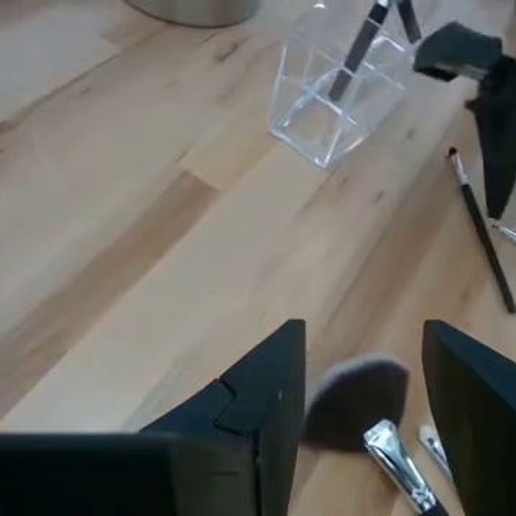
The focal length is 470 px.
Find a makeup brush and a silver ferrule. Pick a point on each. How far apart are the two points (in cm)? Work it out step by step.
Makeup brush: pixel (359, 396), depth ~ 24.8 cm
Silver ferrule: pixel (387, 450), depth ~ 23.8 cm
Gap in the image plane ~ 2.9 cm
Depth gap = 24.8 - 23.8 = 1.0 cm
Straight-line distance = sqrt(gap in the image plane**2 + depth gap**2) = sqrt(2.9**2 + 1.0**2) = 3.1 cm
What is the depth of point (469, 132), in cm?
39.8
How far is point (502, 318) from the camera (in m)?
0.309
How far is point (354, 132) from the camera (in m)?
0.359
